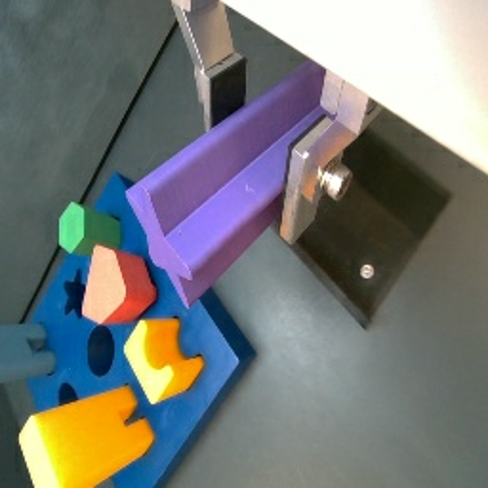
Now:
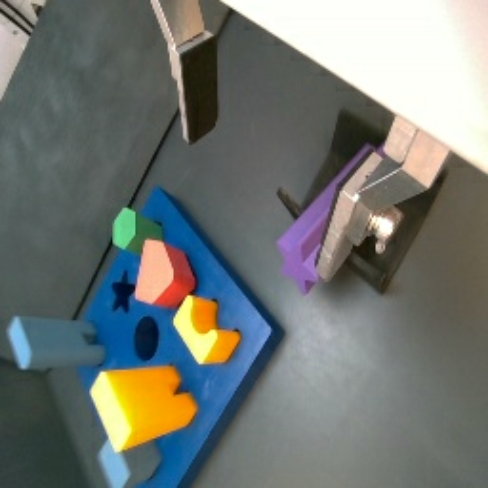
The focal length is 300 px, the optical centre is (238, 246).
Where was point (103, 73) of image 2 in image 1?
[52, 27]
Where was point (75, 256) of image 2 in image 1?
[25, 242]
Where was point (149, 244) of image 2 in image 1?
[99, 252]
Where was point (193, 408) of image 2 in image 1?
[149, 437]
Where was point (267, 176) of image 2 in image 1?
hidden
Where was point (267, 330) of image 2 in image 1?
[235, 360]
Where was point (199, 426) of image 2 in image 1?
[155, 457]
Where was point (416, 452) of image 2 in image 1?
out of view
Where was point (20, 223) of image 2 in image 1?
out of view
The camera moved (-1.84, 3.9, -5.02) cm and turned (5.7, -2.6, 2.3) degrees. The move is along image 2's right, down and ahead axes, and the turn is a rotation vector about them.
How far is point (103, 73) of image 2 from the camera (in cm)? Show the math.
Same point in image 1: (52, 27)
Lens distortion: small, but non-square pixels can throw off triangulation
Depth ≈ 44.9 cm
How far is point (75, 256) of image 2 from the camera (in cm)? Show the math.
Same point in image 1: (25, 242)
Lens distortion: small
Corrected for the turn = (25, 242) rotated by (-5.7, 2.6, -2.3) degrees = (44, 280)
Disparity in x = 44 - 75 = -31 px
Pixels from centre = 44 - 238 = -194 px
Depth = (focal length × move right - pixels from centre × move ahead) / disparity = (300 × (-1.84) - (-194) × (-5.02)) / (-31) = (-552 - 973.88) / (-31) = -1525.88 / (-31) = 49.2 cm
